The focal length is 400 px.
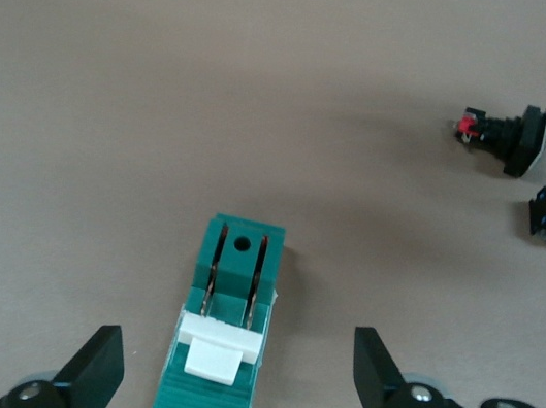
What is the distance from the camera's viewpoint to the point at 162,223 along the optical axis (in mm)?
260

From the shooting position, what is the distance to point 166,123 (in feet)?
1.008

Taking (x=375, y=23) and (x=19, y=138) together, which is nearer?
(x=19, y=138)

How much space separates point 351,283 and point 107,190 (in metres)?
0.173

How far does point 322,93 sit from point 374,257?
157mm

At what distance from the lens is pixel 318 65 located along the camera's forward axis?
36.7 centimetres

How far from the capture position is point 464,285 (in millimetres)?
263

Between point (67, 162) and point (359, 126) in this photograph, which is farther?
point (359, 126)

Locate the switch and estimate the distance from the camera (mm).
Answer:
[224,360], 174 mm

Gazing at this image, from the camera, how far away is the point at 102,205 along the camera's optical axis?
10.29 inches

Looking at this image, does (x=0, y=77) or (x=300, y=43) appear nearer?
(x=0, y=77)

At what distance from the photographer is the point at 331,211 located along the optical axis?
0.282 metres

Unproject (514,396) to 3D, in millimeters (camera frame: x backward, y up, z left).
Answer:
(-228, -109, -136)

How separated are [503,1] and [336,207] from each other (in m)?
0.384

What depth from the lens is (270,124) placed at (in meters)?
0.320

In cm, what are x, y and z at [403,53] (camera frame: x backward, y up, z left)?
(-39.4, 14.9, -12.8)

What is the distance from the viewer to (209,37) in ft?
1.217

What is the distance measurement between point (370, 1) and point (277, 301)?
14.23 inches
